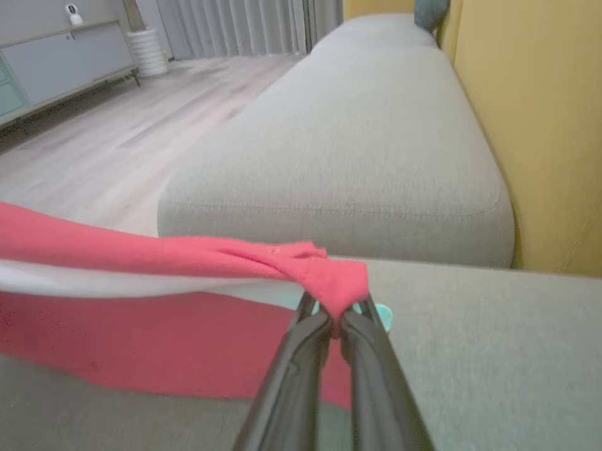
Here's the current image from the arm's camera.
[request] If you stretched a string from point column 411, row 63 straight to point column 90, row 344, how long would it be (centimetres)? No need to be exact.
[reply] Looks like 100 cm.
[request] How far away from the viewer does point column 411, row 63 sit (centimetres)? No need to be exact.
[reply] The depth is 90 cm.
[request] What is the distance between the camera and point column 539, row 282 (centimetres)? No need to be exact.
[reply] Looks like 24 cm.
